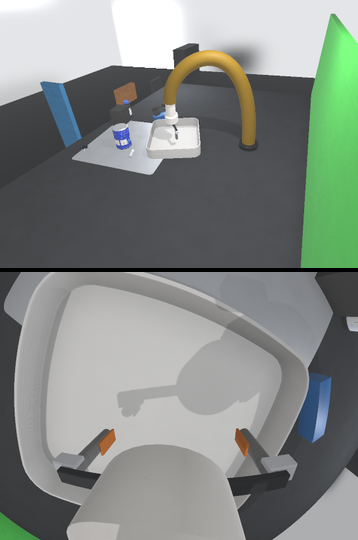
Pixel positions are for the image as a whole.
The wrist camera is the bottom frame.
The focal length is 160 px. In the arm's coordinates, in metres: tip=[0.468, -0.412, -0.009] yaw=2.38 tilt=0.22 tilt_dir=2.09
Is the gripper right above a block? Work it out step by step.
Block: at (315, 408)
Where the gripper would land: (167, 414)
Gap right in the picture: about 0.216 m
Gap up in the picture: about -0.002 m
Picture right, in the arm's axes = (cos(yaw), sin(yaw)) = (cos(2.38), sin(2.38)) = (-0.724, 0.690)
Picture up, in the arm's axes = (-sin(yaw), cos(yaw)) = (-0.690, -0.724)
Move = gap right * picture right + gap up * picture up = 0.216 * (-0.724, 0.690) + (-0.002) * (-0.690, -0.724) = (-0.155, 0.150) m
Goal = tip + move = (0.468, -0.412) + (-0.155, 0.150) = (0.313, -0.262) m
Length of the move = sqrt((-0.155)^2 + 0.150^2) = 0.216 m
Lined up (within 0.02 m)? 0.216 >= 0.02, so no
